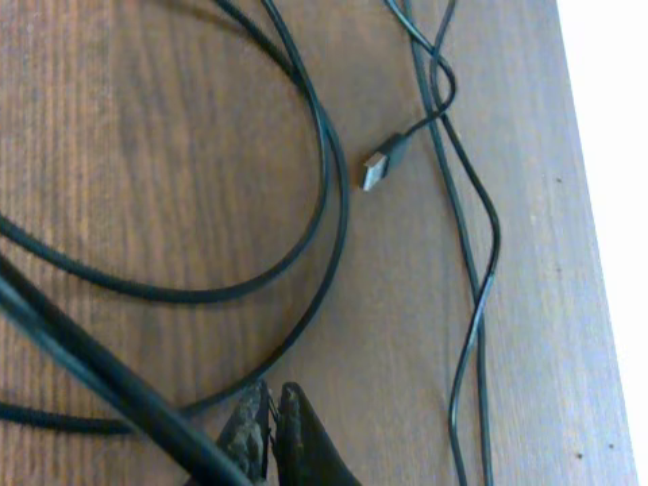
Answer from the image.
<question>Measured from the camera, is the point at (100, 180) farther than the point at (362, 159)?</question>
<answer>No</answer>
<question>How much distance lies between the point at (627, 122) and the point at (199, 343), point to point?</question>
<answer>427 mm</answer>
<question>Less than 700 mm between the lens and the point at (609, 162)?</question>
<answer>Yes</answer>
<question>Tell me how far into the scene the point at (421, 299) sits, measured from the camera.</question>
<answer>206 mm</answer>
